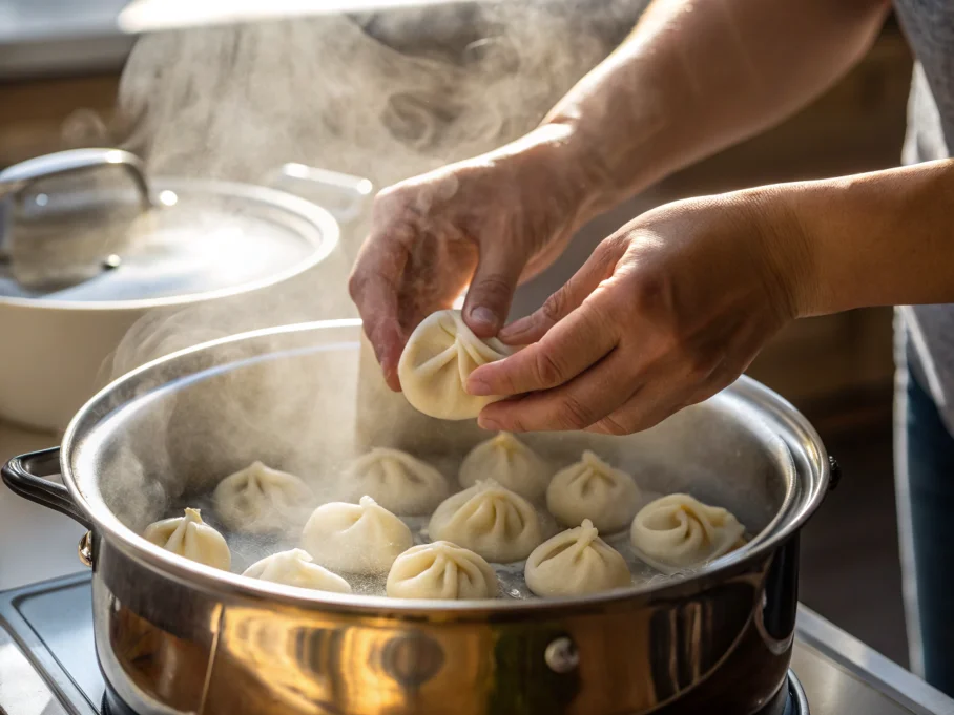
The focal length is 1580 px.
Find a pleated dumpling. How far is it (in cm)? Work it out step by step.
Pixel: (446, 366)
Endpoints: (436, 417), (456, 311)
Size in pixels = √((456 − 436)² + (417 − 311)²) = 108 px
Physical size ≈ 5.3 cm
Depth = focal length × physical size / size in pixels = 1580 × 5.3 / 108 = 77.5 cm
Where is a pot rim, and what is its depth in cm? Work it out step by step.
Pixel: (417, 607)
Endpoints: (91, 523), (801, 523)
Size in pixels = 801 − 91 = 710 px
Physical size ≈ 26.9 cm
Depth = focal length × physical size / size in pixels = 1580 × 26.9 / 710 = 59.9 cm
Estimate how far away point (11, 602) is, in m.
0.78
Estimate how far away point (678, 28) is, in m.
0.88
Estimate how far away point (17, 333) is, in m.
0.89
